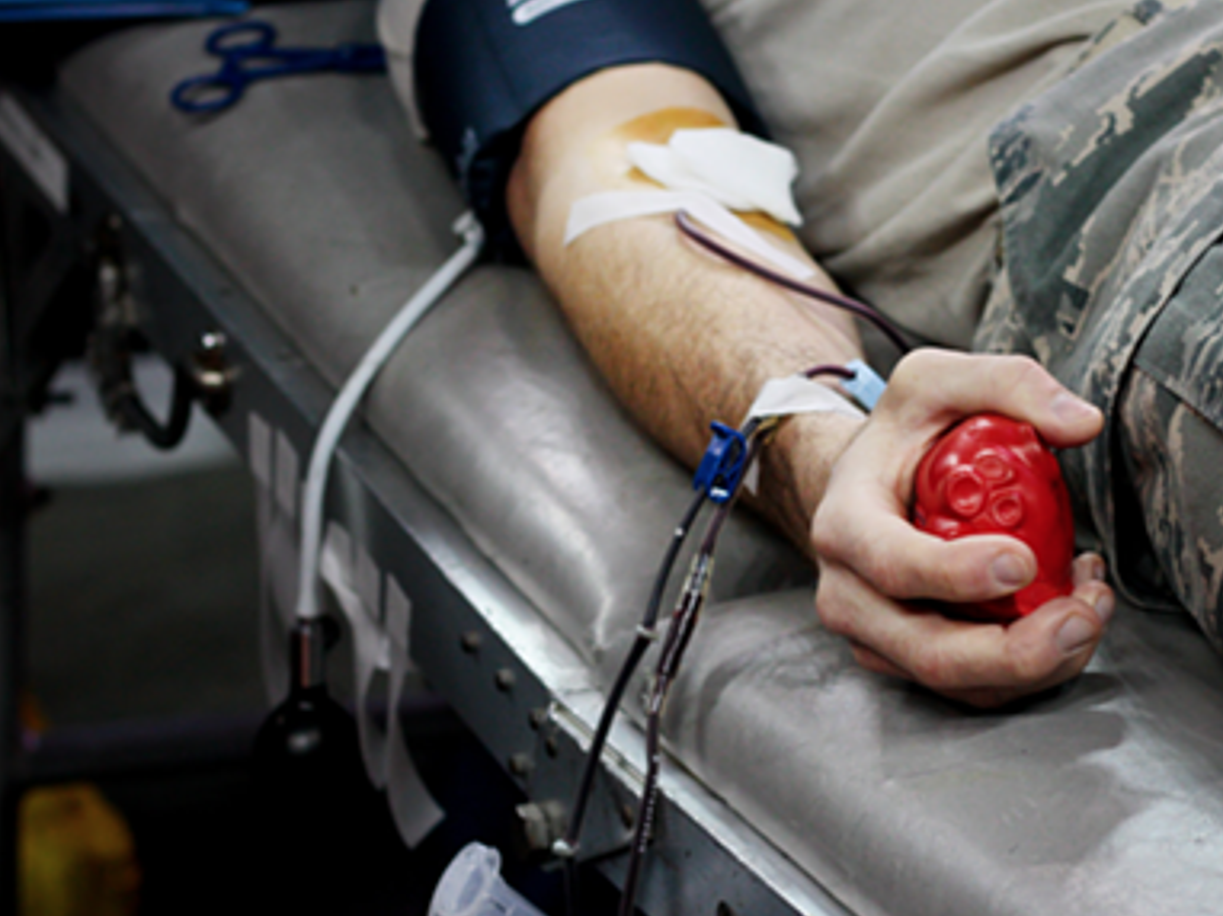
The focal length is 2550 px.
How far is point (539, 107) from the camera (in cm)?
127.7
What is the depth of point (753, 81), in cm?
135.0
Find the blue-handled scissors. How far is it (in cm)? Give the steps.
Location: (264, 62)
Opposite edges: (168, 94), (385, 52)
Apparent size = sqrt((385 - 168)**2 + (94 - 52)**2) = 221 px
Physical size ~ 12.8 cm
Distance from the camera = focal length * physical size / apparent size = 2550 * 12.8 / 221 = 147.7 cm
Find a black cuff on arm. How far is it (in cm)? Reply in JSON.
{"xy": [552, 33], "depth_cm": 129.1}
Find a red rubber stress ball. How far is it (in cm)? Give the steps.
Location: (1000, 504)
Opposite edges: (958, 424), (1051, 600)
Apparent size = sqrt((1051 - 958)**2 + (600 - 424)**2) = 199 px
Physical size ~ 7.6 cm
Distance from the camera = focal length * physical size / apparent size = 2550 * 7.6 / 199 = 97.4 cm
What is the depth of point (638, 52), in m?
1.286
